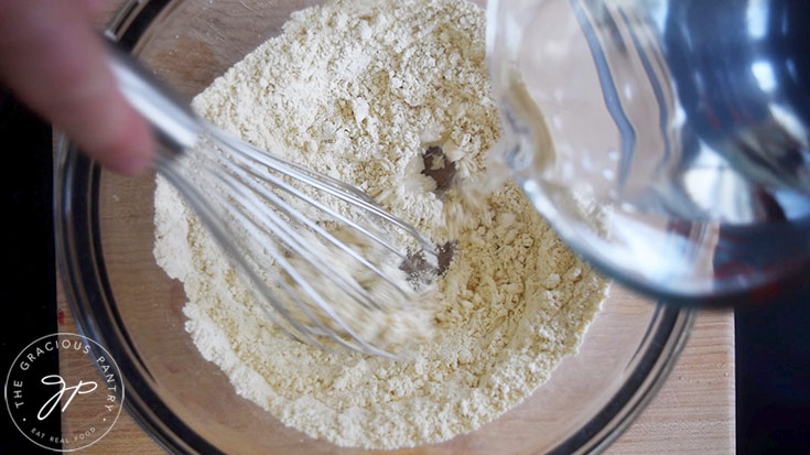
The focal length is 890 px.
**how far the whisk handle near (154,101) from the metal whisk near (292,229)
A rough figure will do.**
0.09 metres.

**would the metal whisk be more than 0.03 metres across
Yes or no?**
Yes.

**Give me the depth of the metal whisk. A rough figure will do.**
0.35 metres.

